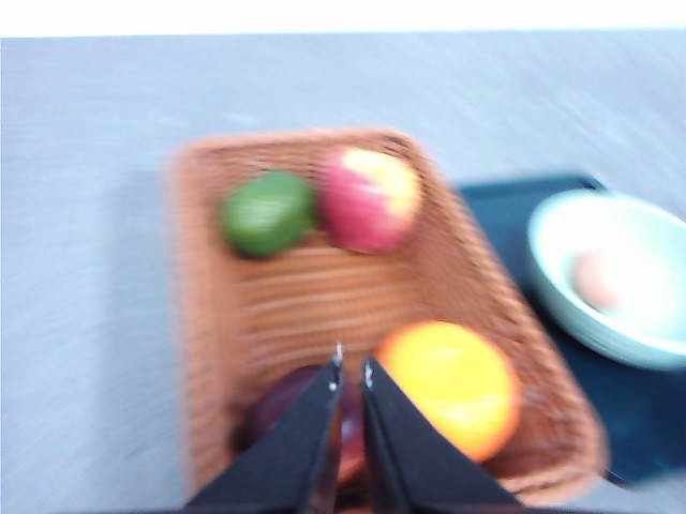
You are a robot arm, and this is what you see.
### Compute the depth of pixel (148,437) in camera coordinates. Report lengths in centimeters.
28.4 cm.

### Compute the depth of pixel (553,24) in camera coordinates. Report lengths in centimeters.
76.9 cm.

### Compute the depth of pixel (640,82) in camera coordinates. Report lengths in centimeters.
67.7 cm.

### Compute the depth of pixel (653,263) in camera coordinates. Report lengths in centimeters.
38.9 cm.

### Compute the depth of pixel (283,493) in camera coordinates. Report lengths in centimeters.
7.2 cm.

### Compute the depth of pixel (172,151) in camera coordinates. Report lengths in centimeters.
46.8 cm.

